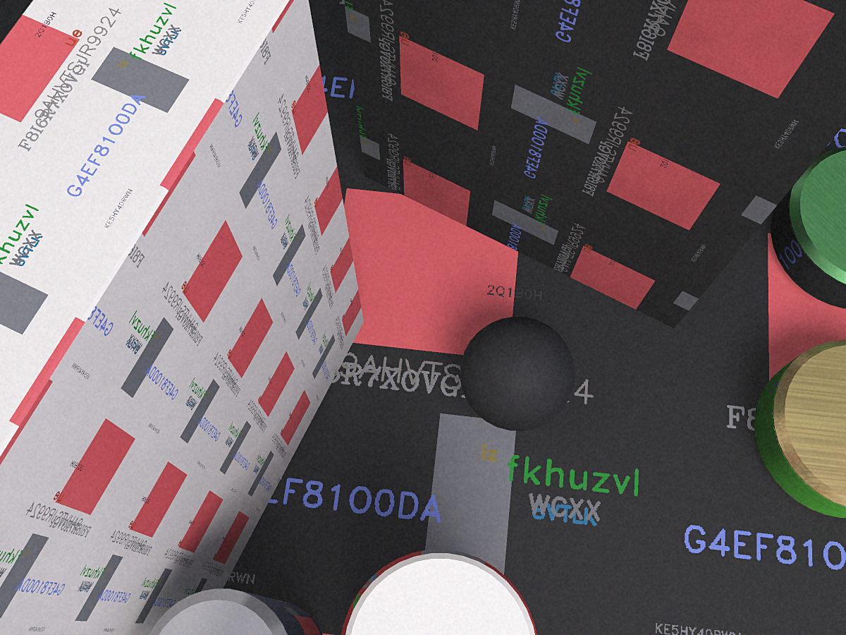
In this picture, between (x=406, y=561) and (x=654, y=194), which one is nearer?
(x=406, y=561)

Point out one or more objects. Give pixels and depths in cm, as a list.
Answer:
- ball (517, 373): 42.7 cm

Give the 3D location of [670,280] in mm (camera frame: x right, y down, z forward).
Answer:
(121, -18, 448)

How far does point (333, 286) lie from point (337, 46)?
0.214m

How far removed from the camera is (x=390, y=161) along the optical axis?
48.8 centimetres

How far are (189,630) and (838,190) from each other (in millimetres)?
385

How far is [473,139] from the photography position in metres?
0.423

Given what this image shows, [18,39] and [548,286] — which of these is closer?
[18,39]

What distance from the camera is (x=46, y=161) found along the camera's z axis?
21.6cm

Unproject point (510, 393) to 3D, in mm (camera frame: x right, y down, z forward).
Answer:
(41, 36, 429)

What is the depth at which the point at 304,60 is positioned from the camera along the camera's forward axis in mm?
258

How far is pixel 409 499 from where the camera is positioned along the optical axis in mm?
463

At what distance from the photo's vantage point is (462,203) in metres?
0.489

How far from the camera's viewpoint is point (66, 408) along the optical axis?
0.213m

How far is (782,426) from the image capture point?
442 millimetres

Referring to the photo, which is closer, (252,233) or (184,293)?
(184,293)

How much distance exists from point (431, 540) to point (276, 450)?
91 millimetres

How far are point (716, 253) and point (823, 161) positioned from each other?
0.130 meters
